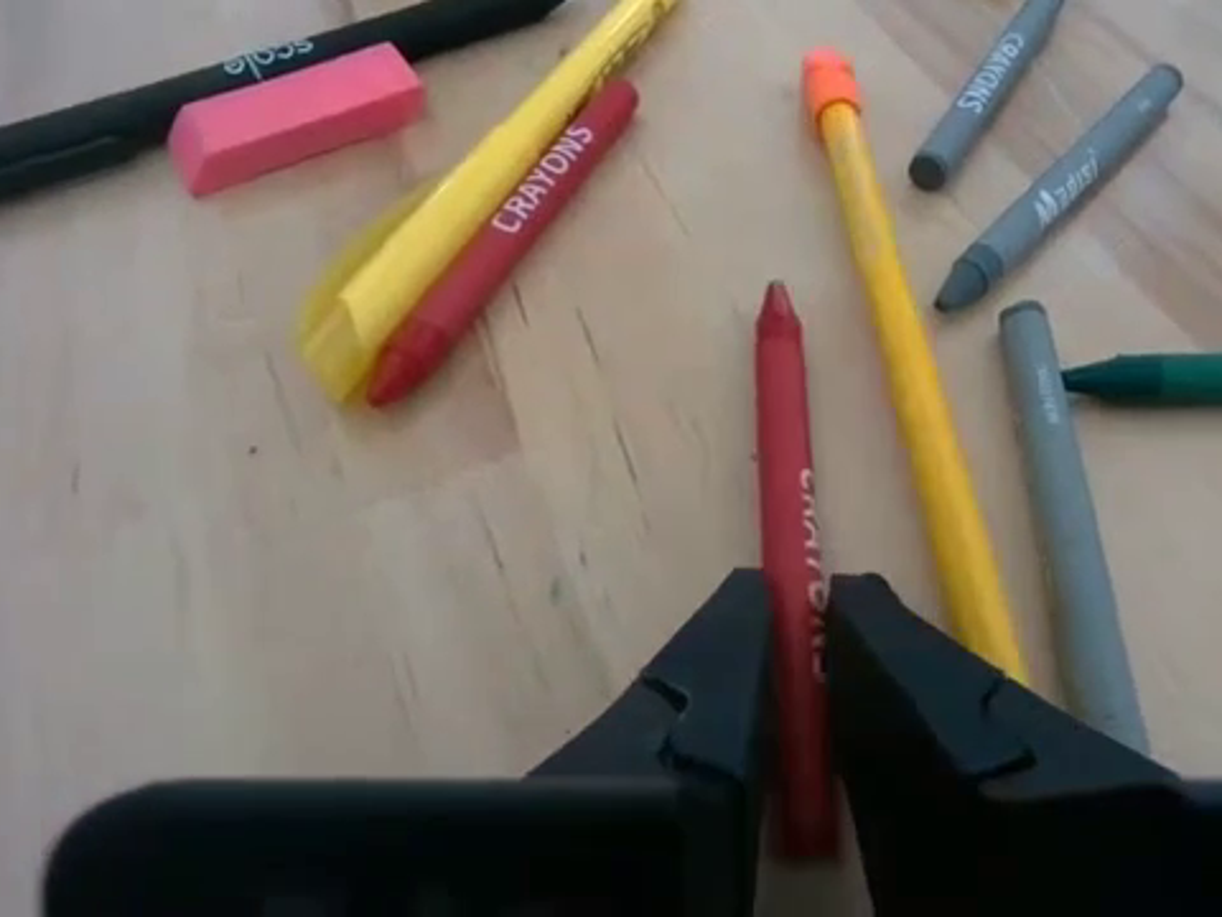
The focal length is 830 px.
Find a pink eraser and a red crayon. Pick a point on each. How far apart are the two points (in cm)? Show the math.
Pink eraser: pixel (296, 115), depth ≈ 16.0 cm
Red crayon: pixel (790, 513), depth ≈ 11.4 cm
Gap across the image ≈ 11.9 cm
Depth gap = 16.0 − 11.4 = 4.6 cm
Distance = √(gap across the image² + depth gap²) = √(11.9² + 4.6²) = 12.8 cm
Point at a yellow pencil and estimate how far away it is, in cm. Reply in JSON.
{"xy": [910, 383], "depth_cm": 12.6}
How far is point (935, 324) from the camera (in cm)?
14.0
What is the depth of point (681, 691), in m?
0.072
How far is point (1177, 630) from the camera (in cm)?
11.1
